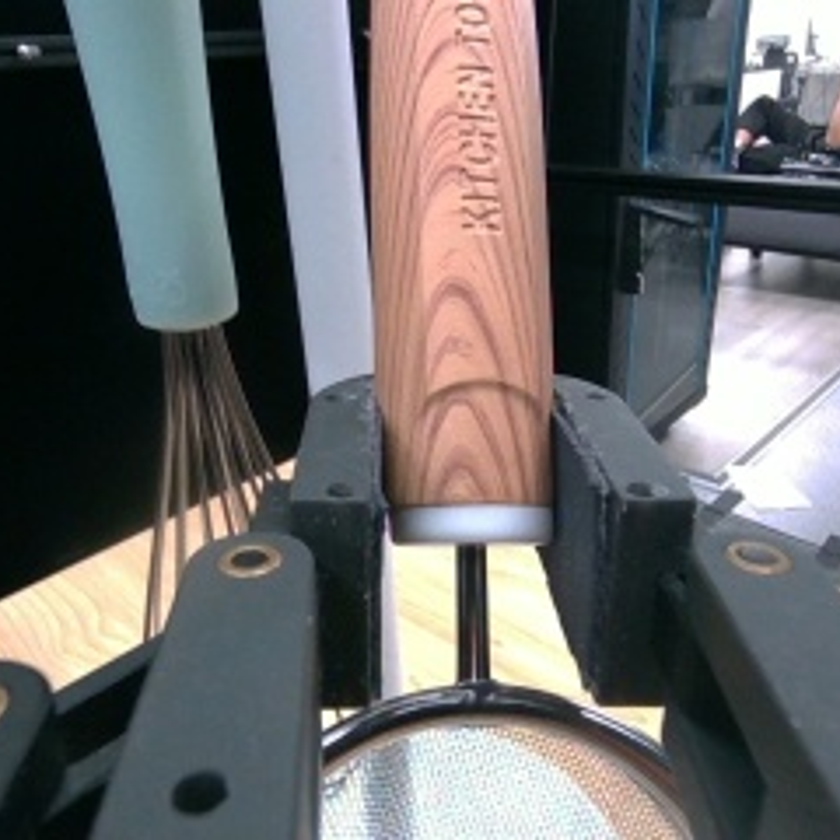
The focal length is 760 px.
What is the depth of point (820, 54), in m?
4.109
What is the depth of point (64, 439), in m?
1.260
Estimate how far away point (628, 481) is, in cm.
7.8
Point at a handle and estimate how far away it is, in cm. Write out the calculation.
Position in the image: (460, 253)
Edges: (376, 273), (548, 268)
Size in pixels = sqrt((548 - 376)^2 + (273 - 268)^2) = 172 px
Real size ≈ 2.3 cm
Depth = focal length * real size / size in pixels = 760 * 2.3 / 172 = 10.2 cm
